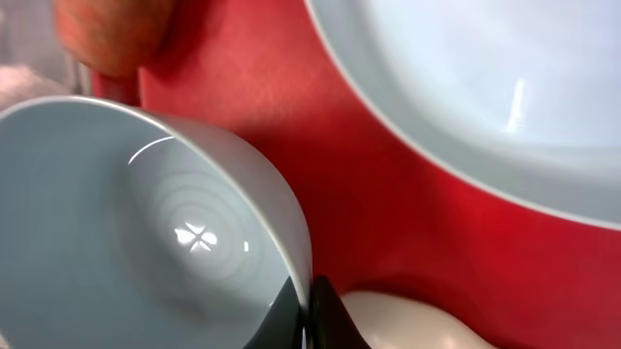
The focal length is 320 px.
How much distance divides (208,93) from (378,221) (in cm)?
9.4

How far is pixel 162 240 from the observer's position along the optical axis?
13.6 centimetres

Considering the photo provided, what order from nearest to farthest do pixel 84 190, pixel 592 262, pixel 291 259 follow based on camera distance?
pixel 291 259 → pixel 592 262 → pixel 84 190

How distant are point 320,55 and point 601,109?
87 mm

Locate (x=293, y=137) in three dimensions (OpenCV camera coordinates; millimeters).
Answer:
(-6, -15, 129)

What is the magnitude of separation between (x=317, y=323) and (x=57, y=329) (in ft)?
0.355

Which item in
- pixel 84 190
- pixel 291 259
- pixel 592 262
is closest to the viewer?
pixel 291 259

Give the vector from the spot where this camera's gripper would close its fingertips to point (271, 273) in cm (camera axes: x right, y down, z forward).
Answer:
(-1.4, 0.5, 3.1)

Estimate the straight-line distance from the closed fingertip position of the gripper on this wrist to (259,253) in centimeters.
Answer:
3.6

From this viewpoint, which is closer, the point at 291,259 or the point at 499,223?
the point at 291,259

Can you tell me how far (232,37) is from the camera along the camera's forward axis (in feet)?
0.438

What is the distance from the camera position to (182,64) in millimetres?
147

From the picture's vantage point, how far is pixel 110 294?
12.6 centimetres

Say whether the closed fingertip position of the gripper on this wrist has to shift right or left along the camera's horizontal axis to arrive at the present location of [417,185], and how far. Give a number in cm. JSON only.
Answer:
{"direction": "right", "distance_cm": 3.9}

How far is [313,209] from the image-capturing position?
0.130 meters

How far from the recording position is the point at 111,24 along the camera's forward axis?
0.119m

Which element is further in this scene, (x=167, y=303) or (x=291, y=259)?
(x=167, y=303)

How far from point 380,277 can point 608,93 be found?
9.0 centimetres

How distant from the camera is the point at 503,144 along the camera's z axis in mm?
94

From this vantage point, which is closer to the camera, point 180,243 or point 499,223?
point 499,223

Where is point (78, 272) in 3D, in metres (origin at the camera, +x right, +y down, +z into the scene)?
(-0.089, 0.039, 0.121)

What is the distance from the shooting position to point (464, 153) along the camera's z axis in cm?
9.4

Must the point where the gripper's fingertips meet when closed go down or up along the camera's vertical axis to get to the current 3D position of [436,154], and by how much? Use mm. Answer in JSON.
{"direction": "up", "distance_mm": 40}

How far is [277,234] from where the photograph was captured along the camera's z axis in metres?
0.073

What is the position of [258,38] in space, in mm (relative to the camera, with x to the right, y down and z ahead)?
(-20, -56, 128)

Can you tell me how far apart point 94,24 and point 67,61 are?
68 millimetres

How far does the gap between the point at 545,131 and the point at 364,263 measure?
0.247 ft
